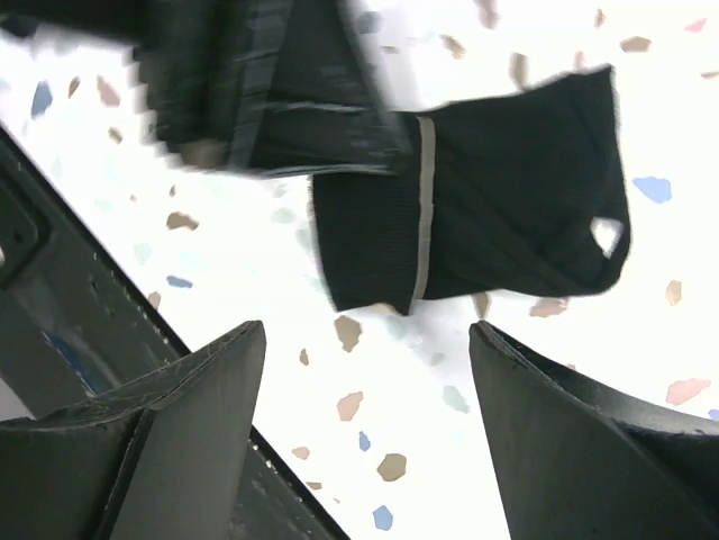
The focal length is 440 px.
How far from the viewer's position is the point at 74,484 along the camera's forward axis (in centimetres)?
5.6

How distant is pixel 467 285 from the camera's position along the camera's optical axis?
0.687ft

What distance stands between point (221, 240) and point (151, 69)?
0.437ft

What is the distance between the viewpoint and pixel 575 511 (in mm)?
74

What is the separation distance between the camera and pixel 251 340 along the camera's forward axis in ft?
0.433

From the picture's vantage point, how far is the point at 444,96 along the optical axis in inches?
8.03

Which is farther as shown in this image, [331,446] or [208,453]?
[331,446]

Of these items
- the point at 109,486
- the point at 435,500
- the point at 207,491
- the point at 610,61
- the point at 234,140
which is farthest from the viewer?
the point at 435,500

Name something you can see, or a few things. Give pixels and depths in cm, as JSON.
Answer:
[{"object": "underwear", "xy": [506, 203], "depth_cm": 19.3}]

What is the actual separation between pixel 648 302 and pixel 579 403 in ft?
0.491

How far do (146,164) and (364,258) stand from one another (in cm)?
13.8

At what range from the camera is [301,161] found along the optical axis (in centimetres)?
15.4

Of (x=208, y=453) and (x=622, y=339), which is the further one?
(x=622, y=339)

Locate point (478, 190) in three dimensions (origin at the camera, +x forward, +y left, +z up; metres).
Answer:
(0.193, -0.048, 0.038)

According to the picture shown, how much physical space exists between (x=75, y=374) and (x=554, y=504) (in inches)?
11.10

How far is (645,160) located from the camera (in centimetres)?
19.1

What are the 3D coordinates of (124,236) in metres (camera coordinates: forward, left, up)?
(0.251, 0.140, 0.023)

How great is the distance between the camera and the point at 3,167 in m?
0.258
